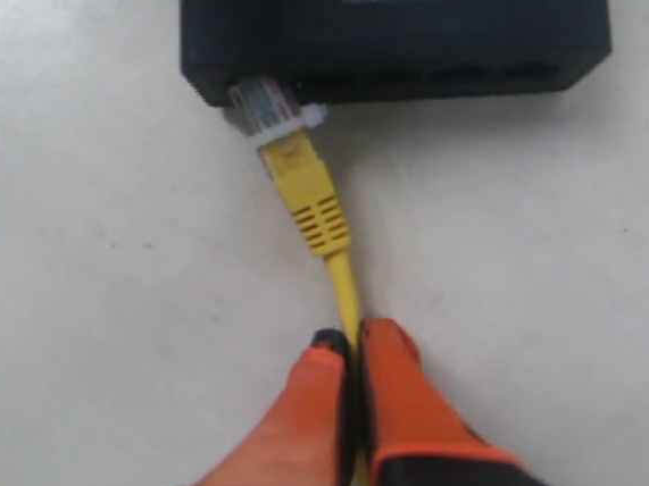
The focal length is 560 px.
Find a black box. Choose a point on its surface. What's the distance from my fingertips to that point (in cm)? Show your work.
Where the fingertips would meet: at (357, 380), depth ≈ 12.0 cm
Black box: at (347, 35), depth ≈ 10.6 cm
Forward = object depth - fingertip depth = 10.6 - 12.0 = -1.4 cm
Right of the fingertips ≈ -0.2 cm
Down from the fingertips ≈ -6.9 cm
Distance = √(forward² + right² + down²) = √((-1.4)² + (-0.2)² + (-6.9)²) = 7.0 cm
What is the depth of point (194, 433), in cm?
12.7
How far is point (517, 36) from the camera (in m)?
0.106
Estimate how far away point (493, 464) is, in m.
0.068
